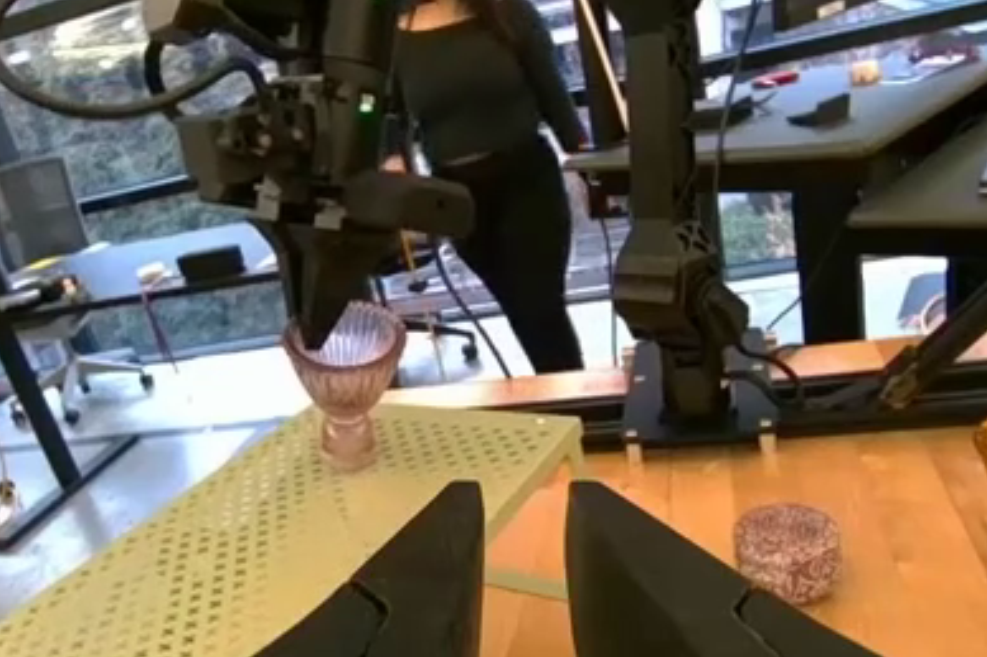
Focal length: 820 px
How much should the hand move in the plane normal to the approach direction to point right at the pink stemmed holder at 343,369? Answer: left: 6.7 centimetres and down: 9.9 centimetres
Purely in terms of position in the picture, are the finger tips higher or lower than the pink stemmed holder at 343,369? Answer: lower
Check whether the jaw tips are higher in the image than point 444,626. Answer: yes
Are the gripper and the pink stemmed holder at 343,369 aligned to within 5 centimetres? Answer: no
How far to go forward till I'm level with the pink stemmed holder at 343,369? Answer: 33.5 centimetres
